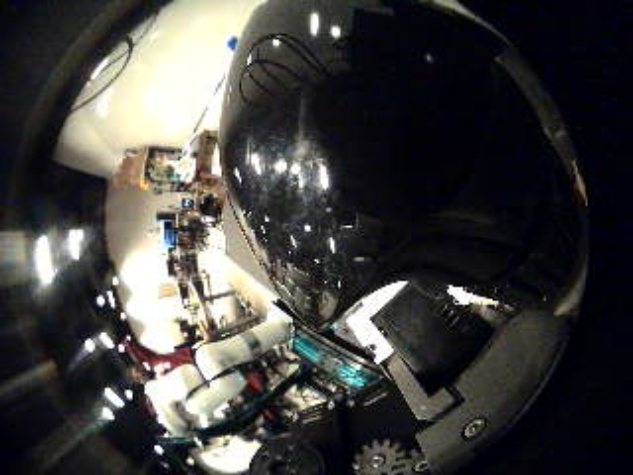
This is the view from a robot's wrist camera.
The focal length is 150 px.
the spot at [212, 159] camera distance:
1.03 meters
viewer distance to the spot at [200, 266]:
3.67 meters
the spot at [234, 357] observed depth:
0.33 meters
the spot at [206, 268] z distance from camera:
3.42 meters
